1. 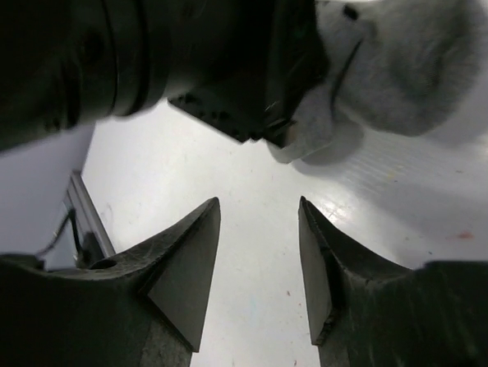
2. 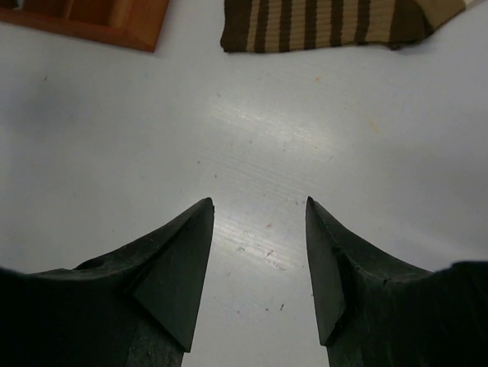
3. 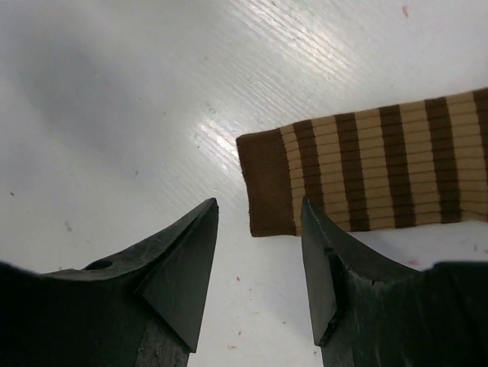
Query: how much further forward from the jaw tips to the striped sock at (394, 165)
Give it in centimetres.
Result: 4.3
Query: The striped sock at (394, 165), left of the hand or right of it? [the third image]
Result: right
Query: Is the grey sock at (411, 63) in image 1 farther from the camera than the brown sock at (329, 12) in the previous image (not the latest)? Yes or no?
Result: no
